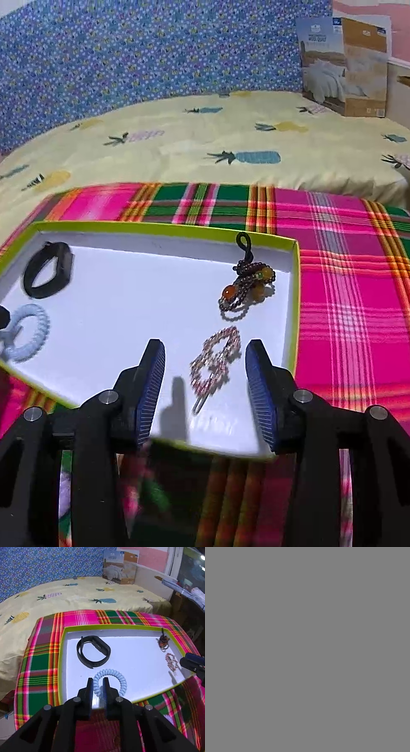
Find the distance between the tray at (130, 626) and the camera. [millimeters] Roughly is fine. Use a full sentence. In this image, the depth of the tray at (130, 626) is roughly 212 millimetres.
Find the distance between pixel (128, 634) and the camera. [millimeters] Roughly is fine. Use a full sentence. In this image, the depth of pixel (128, 634) is roughly 224 millimetres.
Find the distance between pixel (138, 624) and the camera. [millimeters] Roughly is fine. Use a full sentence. In this image, the depth of pixel (138, 624) is roughly 280 millimetres.
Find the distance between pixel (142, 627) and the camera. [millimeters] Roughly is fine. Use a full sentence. In this image, the depth of pixel (142, 627) is roughly 220 millimetres.
